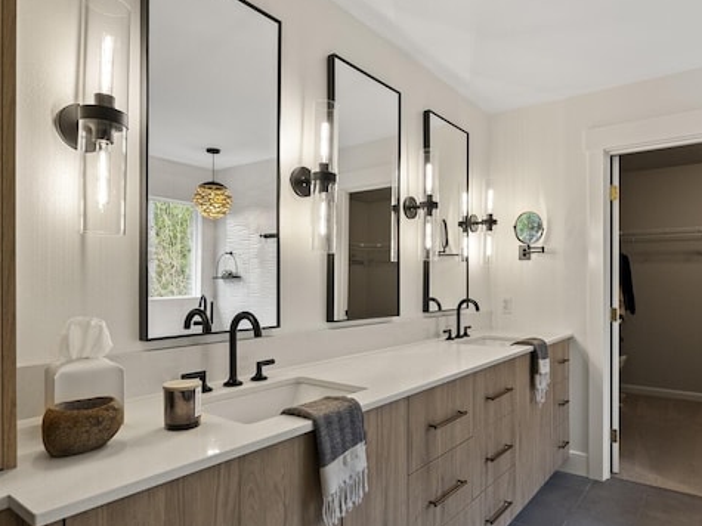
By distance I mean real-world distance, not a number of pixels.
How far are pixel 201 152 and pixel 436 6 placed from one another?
1292mm

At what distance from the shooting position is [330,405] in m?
1.26

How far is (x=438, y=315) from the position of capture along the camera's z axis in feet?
9.16

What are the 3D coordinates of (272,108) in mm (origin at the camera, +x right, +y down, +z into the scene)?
(-294, -593, 1886)

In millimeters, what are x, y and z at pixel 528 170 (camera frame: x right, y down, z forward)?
(1251, -647, 3224)

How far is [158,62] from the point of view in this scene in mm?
1558

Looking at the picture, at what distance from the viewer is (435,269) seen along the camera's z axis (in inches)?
110

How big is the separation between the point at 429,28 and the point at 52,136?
1759mm

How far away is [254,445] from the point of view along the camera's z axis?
1.04 meters

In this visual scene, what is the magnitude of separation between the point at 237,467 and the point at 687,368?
5.08 m

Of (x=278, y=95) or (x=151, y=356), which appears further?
(x=278, y=95)

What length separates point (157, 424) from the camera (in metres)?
1.20

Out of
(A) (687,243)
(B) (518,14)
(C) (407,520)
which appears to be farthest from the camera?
(A) (687,243)

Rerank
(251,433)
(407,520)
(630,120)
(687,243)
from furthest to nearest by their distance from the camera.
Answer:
(687,243)
(630,120)
(407,520)
(251,433)

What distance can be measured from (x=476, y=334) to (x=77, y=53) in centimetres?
246

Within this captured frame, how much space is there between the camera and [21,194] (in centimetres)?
129

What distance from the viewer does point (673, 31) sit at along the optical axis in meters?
2.25

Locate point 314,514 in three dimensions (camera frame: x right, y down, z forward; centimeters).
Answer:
(-9, 63, 117)

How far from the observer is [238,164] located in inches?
69.6

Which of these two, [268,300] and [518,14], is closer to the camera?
[268,300]

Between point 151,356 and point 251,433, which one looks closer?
point 251,433

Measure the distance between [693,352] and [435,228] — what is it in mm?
3663

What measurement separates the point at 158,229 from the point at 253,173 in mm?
423
